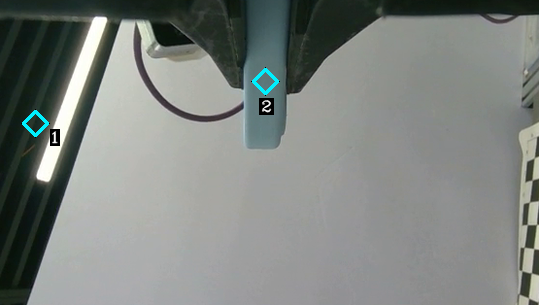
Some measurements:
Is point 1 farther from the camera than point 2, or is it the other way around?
point 1
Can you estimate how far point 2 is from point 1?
264.2 cm
